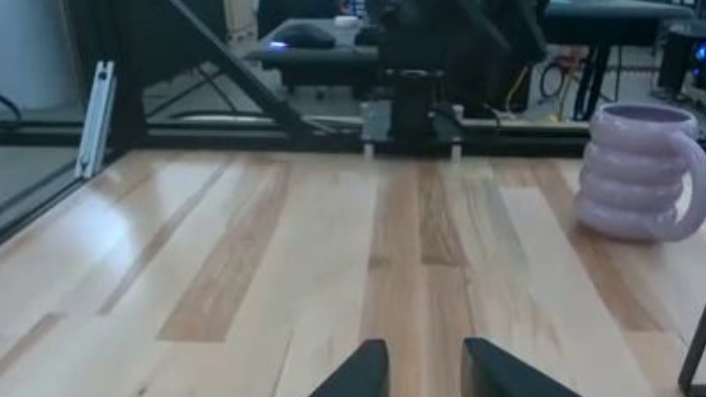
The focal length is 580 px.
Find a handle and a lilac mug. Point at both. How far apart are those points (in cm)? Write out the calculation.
Handle: at (671, 230), depth ≈ 46.2 cm
Lilac mug: at (643, 150), depth ≈ 46.2 cm
Offset across the image ≈ 6.8 cm
Depth offset = 46.2 − 46.2 = 0.0 cm
Distance = √(offset across the image² + depth offset²) = √(6.8² + 0.0²) = 6.8 cm
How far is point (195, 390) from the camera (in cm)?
33.2
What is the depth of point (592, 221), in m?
0.510
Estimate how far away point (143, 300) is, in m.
0.417
